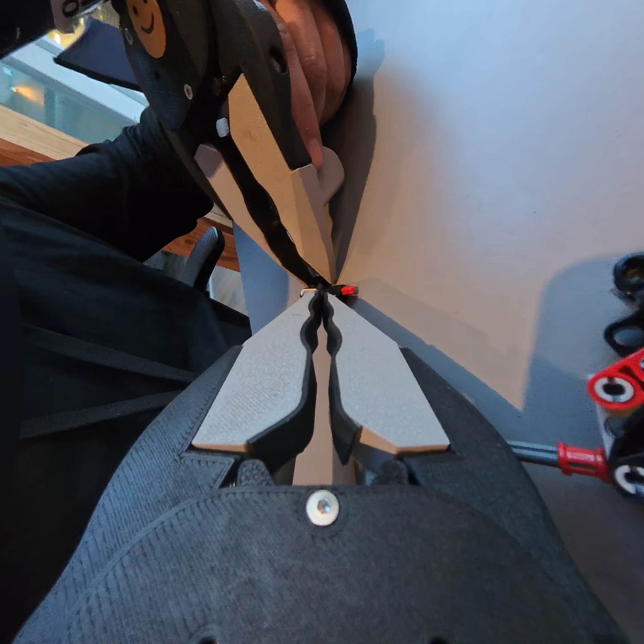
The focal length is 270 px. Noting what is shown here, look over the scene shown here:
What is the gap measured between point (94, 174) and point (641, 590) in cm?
45.6

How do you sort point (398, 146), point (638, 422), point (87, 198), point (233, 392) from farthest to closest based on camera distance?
point (87, 198)
point (398, 146)
point (233, 392)
point (638, 422)

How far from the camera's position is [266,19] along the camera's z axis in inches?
4.06

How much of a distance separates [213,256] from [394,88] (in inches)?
14.72

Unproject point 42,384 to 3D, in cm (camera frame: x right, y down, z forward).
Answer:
(-21.0, 4.7, 20.3)

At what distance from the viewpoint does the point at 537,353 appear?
8.6cm

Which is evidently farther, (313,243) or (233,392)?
(313,243)

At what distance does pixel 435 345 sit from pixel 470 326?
0.050 ft

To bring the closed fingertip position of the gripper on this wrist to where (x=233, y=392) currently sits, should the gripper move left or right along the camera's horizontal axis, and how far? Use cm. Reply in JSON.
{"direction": "left", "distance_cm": 2.5}

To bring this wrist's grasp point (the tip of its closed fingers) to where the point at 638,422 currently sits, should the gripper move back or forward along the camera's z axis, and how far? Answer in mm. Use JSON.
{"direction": "back", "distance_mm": 101}

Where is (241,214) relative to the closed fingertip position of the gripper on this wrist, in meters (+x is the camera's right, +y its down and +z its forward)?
(-0.048, -0.050, 0.009)

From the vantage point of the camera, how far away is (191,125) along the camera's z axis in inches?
5.65

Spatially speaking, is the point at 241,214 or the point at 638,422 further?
the point at 241,214

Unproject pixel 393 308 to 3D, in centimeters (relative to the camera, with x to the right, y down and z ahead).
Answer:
(3.5, -0.7, 13.1)

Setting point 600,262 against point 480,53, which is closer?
point 600,262

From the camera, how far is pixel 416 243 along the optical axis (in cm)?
12.8

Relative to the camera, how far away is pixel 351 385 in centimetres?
8.1

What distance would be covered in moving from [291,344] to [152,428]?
1.84 inches

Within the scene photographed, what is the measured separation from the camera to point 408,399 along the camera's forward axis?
76 mm

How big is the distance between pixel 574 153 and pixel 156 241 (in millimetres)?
412

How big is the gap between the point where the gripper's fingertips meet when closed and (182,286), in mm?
244

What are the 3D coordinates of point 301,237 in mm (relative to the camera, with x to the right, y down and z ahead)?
(-11, -45, 144)

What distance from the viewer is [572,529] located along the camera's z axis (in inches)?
2.92

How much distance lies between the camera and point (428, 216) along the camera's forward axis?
0.409ft

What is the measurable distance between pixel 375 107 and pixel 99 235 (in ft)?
1.07

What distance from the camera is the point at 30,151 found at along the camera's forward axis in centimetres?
66.2

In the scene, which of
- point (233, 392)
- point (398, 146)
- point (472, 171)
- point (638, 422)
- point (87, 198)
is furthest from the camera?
point (87, 198)
